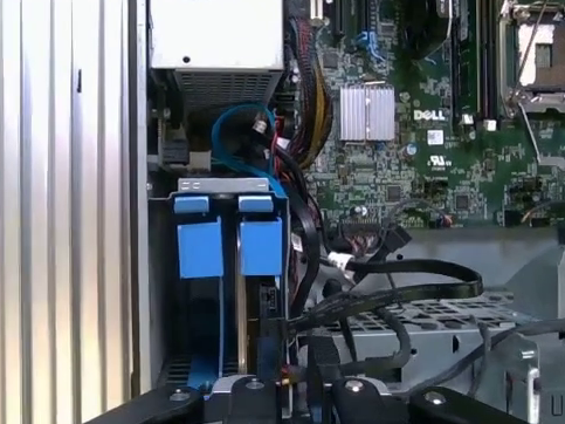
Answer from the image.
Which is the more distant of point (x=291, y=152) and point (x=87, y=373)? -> Point (x=87, y=373)
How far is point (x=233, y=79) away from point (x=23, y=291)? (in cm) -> 25.5 centimeters
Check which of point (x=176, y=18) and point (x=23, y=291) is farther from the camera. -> Point (x=23, y=291)
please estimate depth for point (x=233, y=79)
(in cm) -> 22.8 centimeters
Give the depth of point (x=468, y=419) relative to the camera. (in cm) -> 10.3 centimeters
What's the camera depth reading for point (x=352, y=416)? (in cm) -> 10.2 centimeters
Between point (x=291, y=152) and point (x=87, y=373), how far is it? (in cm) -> 24.0 centimeters
